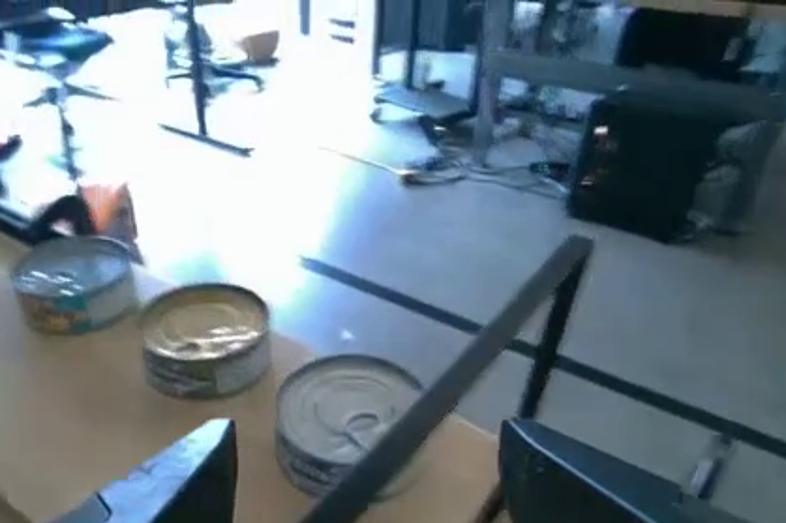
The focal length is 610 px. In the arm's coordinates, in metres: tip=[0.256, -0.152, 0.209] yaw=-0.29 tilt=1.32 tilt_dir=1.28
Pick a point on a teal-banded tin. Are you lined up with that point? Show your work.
Teal-banded tin: at (72, 278)
Going straight down, the gripper lands: below the image
Gap right in the image ~ -0.186 m
Gap up in the image ~ 0.294 m
Image right, in the arm's axes = (cos(yaw), sin(yaw)) = (cos(-0.29), sin(-0.29)) = (0.958, -0.286)
Image up, in the arm's axes = (-sin(yaw), cos(yaw)) = (0.286, 0.958)
Move = gap right * image right + gap up * image up = -0.186 * (0.958, -0.286) + 0.294 * (0.286, 0.958) = (-0.094, 0.335) m
New position = tip + move = (0.256, -0.152) + (-0.094, 0.335) = (0.162, 0.183) m
Length of the move = sqrt((-0.094)**2 + 0.335**2) = 0.348 m
Lined up (within 0.02 m)? 0.348 >= 0.02, so no
